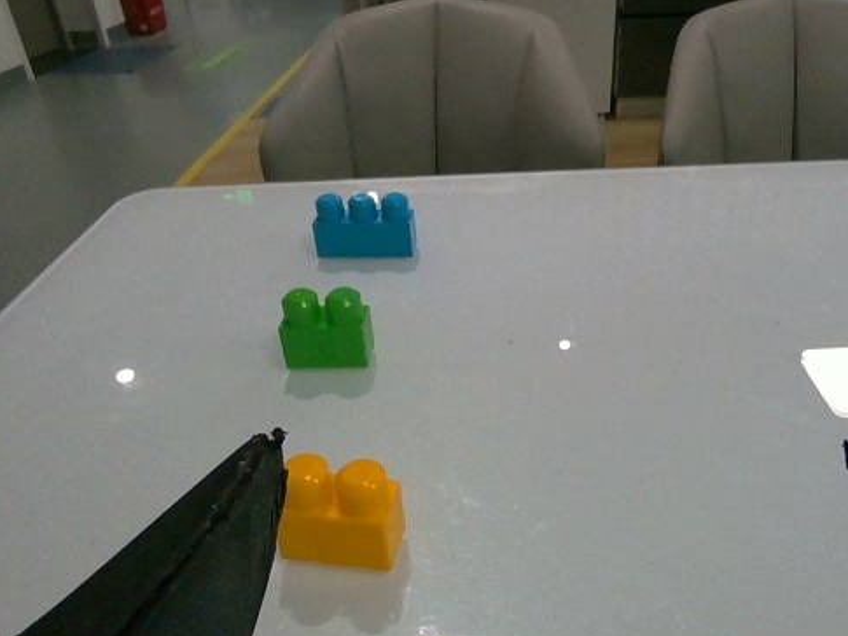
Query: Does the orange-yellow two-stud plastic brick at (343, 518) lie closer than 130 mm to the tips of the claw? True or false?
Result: false
